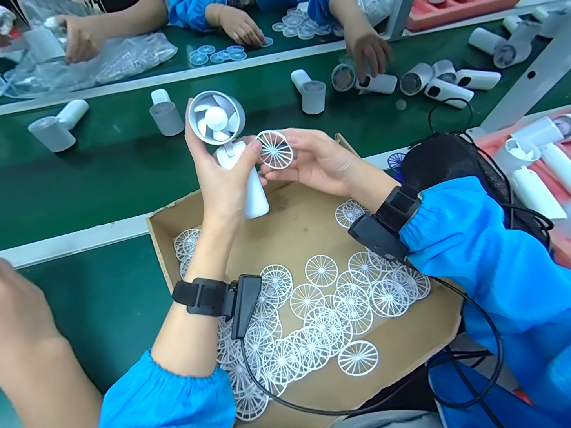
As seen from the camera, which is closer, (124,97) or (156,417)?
(156,417)

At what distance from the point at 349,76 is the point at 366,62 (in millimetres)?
49

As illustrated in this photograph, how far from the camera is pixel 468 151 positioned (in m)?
0.393

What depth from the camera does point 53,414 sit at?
0.256 metres

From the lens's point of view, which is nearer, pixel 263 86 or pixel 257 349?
pixel 257 349

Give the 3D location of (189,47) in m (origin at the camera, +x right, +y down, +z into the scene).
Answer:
(-0.320, -0.555, 0.799)

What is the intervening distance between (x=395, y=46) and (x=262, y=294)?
3.965 ft

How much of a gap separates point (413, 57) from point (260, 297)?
117.4 cm

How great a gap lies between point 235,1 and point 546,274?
1.087 meters

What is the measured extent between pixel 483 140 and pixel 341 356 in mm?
530

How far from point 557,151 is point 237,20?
2.626ft

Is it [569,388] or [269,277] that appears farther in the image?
[269,277]

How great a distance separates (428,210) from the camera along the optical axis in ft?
0.914

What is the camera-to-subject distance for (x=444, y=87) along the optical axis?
558 mm

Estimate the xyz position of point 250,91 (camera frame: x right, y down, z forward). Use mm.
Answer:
(-167, -573, 1127)

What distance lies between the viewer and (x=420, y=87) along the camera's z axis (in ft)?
1.891

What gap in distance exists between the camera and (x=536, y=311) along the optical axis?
8.52 inches

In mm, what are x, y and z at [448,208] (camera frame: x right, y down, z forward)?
(182, -6, 268)

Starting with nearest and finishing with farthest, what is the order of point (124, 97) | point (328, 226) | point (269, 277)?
point (269, 277) → point (328, 226) → point (124, 97)

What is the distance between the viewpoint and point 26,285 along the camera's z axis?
0.311 metres

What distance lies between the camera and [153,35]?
740 mm

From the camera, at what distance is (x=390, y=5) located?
0.692m

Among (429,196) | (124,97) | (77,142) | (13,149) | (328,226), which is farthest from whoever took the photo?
(13,149)
